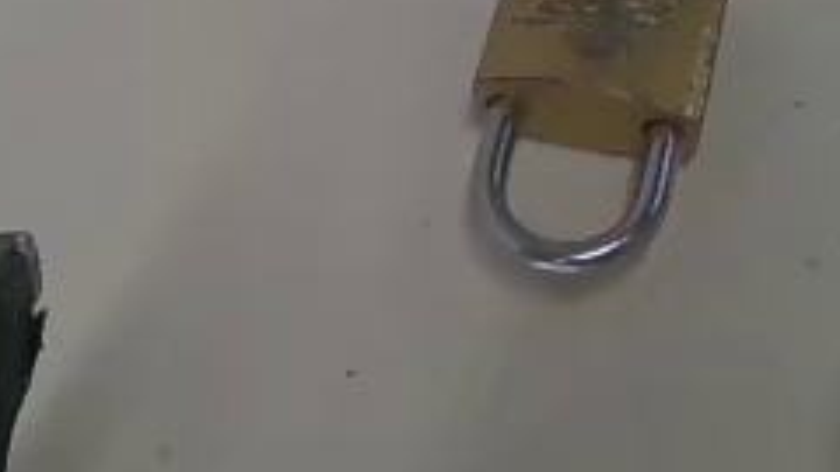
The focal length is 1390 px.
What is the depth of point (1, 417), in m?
0.096
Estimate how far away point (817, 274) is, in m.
0.135
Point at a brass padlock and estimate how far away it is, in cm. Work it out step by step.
Location: (607, 12)
Endpoints: (491, 34), (706, 99)
Span in pixels = sqrt((706 - 491)**2 + (99 - 34)**2) = 225 px
Physical span ~ 2.3 cm
Depth = focal length * physical span / span in pixels = 1390 * 2.3 / 225 = 14.2 cm
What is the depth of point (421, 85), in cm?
15.5
